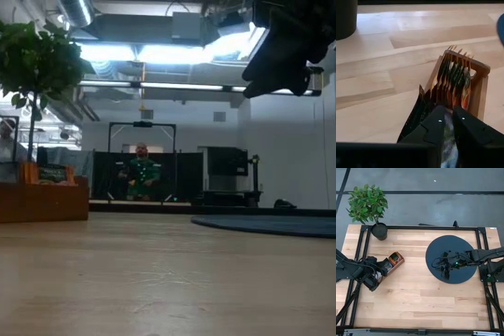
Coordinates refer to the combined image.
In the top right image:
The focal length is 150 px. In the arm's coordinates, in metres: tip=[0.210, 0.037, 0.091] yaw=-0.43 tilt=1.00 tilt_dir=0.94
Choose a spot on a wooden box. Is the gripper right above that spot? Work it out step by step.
Wooden box: pixel (479, 88)
Where the gripper would land: (412, 146)
Offset right in the picture ≈ 0.080 m
Offset up in the picture ≈ 0.071 m
Picture right, in the arm's axes = (cos(yaw), sin(yaw)) = (cos(-0.43), sin(-0.43)) = (0.909, -0.417)
Picture up, in the arm's axes = (-sin(yaw), cos(yaw)) = (0.417, 0.909)
Move = offset right · picture right + offset up · picture up = 0.080 · (0.909, -0.417) + 0.071 · (0.417, 0.909) = (0.102, 0.031) m
Goal = tip + move = (0.210, 0.037) + (0.102, 0.031) = (0.312, 0.068) m
Length of the move = √(0.102² + 0.031²) = 0.107 m
Lined up (within 0.02 m)? 0.107 ≥ 0.02, so no
